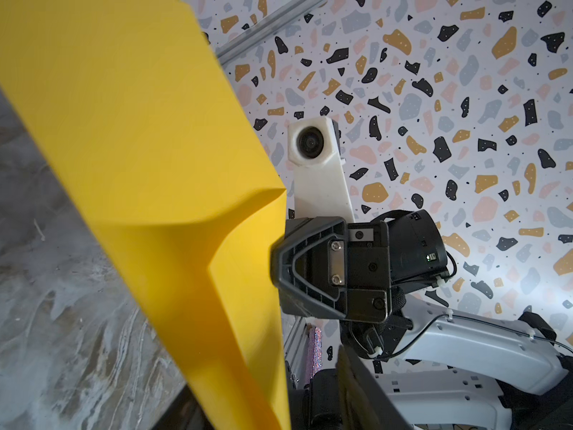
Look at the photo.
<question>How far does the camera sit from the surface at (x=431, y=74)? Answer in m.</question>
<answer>0.631 meters</answer>
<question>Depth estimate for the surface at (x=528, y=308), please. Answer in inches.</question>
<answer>24.7 inches</answer>
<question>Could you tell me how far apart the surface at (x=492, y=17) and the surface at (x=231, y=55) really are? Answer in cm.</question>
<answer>64.8 centimeters</answer>
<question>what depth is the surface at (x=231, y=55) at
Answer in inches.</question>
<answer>27.2 inches</answer>
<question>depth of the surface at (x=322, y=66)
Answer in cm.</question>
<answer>66.6 centimeters</answer>
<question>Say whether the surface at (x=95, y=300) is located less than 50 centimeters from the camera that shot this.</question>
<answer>yes</answer>
